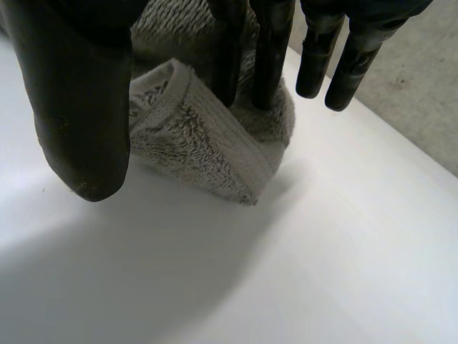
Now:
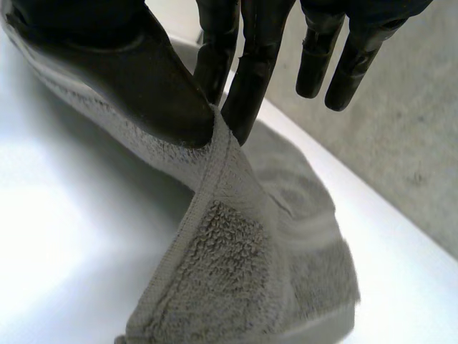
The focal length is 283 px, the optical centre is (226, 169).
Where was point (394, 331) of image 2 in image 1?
[387, 215]
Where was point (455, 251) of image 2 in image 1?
[430, 149]
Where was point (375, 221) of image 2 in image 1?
[361, 126]
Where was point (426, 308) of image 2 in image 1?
[411, 196]
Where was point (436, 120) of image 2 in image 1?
[423, 14]
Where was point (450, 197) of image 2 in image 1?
[430, 97]
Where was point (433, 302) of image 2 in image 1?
[416, 191]
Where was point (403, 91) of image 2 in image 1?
out of view
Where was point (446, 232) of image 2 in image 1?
[424, 132]
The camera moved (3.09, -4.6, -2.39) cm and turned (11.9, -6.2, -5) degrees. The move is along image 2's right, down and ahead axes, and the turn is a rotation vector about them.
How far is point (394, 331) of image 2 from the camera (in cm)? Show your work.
Match in image 1: (387, 215)
Lens distortion: small
Corrected for the turn = (387, 215) rotated by (-11.9, 6.2, 5) degrees = (435, 302)
Parallax in x = 435 − 394 = 41 px
Pixels from centre = 435 − 226 = 209 px
Depth = (focal length × move right − pixels from centre × move ahead) ÷ parallax = (283 × 3.09 − 209 × (-2.39)) ÷ 41 = (874.47 − (-499.51)) ÷ 41 = 1373.98 ÷ 41 = 33.5 cm
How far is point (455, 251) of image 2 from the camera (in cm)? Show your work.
Match in image 1: (430, 149)
Lens distortion: small
Corrected for the turn = (430, 149) rotated by (-11.9, 6.2, 5) degrees = (483, 230)
Parallax in x = 483 − 455 = 28 px
Pixels from centre = 483 − 226 = 257 px
Depth = (focal length × move right − pixels from centre × move ahead) ÷ parallax = (283 × 3.09 − 257 × (-2.39)) ÷ 28 = (874.47 − (-614.23)) ÷ 28 = 1488.7 ÷ 28 = 53.2 cm
